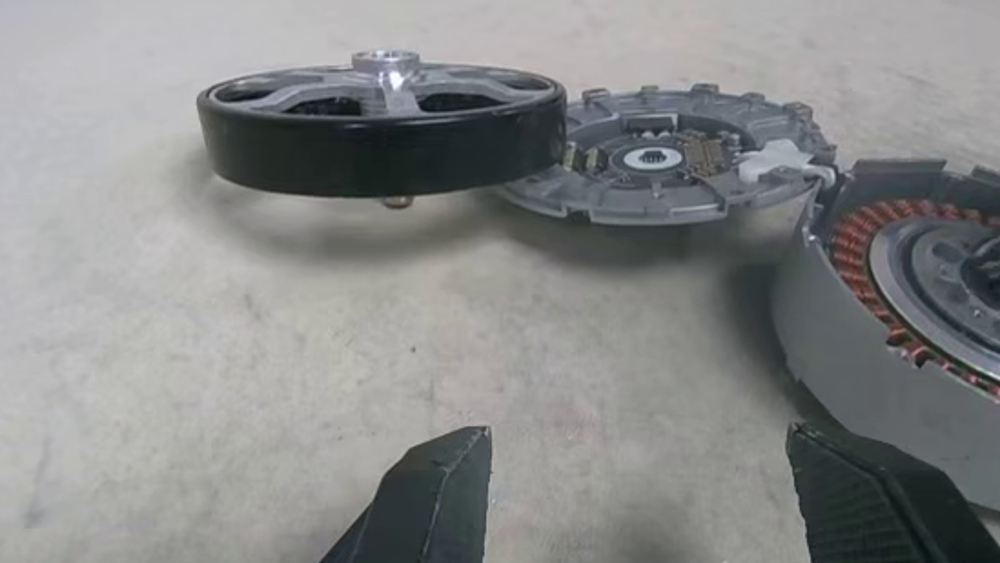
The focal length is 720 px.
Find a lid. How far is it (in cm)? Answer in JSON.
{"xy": [678, 144], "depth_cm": 19.4}
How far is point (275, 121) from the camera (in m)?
0.140
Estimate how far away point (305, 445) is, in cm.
13.1
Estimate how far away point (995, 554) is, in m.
0.066
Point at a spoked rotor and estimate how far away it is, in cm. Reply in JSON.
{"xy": [383, 126], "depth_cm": 13.9}
